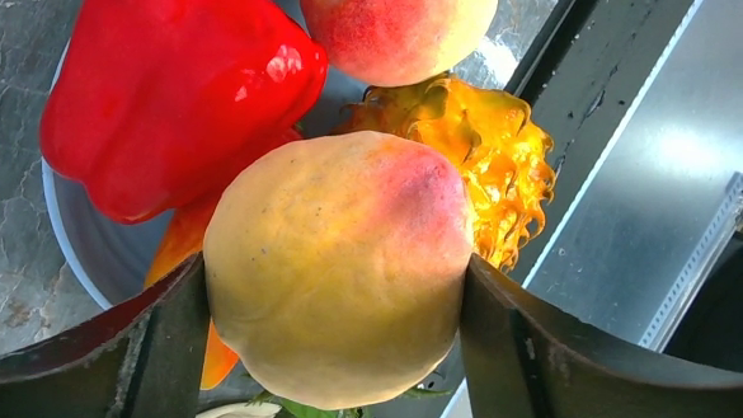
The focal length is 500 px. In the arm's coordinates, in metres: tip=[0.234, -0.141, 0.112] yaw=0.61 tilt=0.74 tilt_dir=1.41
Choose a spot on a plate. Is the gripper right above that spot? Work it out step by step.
Plate: pixel (109, 254)
Going straight down, the gripper lands at: (338, 264)
Offset right in the image ~ -0.054 m
Offset up in the image ~ -0.017 m
Image right, in the arm's axes = (cos(yaw), sin(yaw)) = (cos(0.61), sin(0.61)) = (0.820, 0.573)
Image up, in the arm's axes = (-sin(yaw), cos(yaw)) = (-0.573, 0.820)
Move = offset right * image right + offset up * image up = -0.054 * (0.820, 0.573) + (-0.017) * (-0.573, 0.820) = (-0.035, -0.045) m
New position = tip + move = (0.234, -0.141) + (-0.035, -0.045) = (0.199, -0.186) m
Length of the move = sqrt((-0.035)**2 + (-0.045)**2) = 0.057 m
Lined up (within 0.02 m)? 0.057 >= 0.02, so no
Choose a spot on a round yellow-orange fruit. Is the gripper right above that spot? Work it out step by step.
Round yellow-orange fruit: pixel (338, 242)
Going straight down, the gripper lands at: (338, 264)
Offset right in the image ~ -0.014 m
Offset up in the image ~ 0.021 m
Image right, in the arm's axes = (cos(yaw), sin(yaw)) = (cos(0.61), sin(0.61)) = (0.820, 0.573)
Image up, in the arm's axes = (-sin(yaw), cos(yaw)) = (-0.573, 0.820)
Move = offset right * image right + offset up * image up = -0.014 * (0.820, 0.573) + 0.021 * (-0.573, 0.820) = (-0.024, 0.009) m
New position = tip + move = (0.234, -0.141) + (-0.024, 0.009) = (0.210, -0.132) m
Length of the move = sqrt((-0.024)**2 + 0.009**2) = 0.026 m
Lined up (within 0.02 m)? 0.026 >= 0.02, so no
